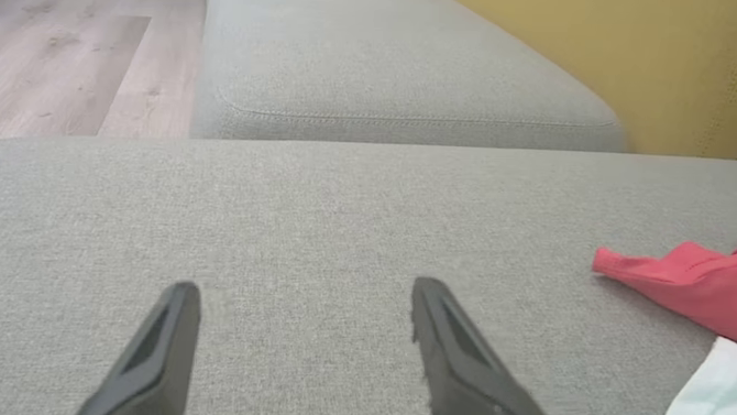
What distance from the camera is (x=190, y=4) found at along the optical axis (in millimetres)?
2514

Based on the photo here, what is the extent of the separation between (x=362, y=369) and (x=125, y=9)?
2535mm

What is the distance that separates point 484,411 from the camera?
75mm

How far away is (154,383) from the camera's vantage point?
0.249 ft

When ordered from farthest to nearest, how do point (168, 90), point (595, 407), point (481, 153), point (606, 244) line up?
1. point (168, 90)
2. point (481, 153)
3. point (606, 244)
4. point (595, 407)

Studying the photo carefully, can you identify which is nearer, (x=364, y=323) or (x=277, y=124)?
(x=364, y=323)

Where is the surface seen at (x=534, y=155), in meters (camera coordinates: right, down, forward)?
(0.145, -0.045, 0.501)

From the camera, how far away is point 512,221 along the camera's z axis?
37.0 centimetres

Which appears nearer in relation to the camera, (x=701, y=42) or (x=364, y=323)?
(x=364, y=323)

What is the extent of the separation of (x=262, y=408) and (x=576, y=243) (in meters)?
0.232

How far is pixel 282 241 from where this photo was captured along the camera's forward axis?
0.319 metres

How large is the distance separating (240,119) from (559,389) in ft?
1.568

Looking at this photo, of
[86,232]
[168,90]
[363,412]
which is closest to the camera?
[363,412]

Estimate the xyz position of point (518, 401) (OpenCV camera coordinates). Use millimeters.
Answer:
(21, 27, 75)

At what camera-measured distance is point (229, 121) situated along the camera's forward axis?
62.8 cm

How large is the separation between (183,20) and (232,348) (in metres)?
2.308

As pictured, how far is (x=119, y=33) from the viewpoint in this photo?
200.0 centimetres

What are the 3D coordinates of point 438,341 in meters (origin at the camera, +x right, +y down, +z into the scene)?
(0.011, 0.022, 0.089)

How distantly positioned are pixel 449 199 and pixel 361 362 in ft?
0.566

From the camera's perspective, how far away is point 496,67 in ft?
2.549

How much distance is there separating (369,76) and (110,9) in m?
2.094

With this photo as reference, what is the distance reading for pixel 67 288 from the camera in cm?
26.3

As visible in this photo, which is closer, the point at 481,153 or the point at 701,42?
the point at 481,153
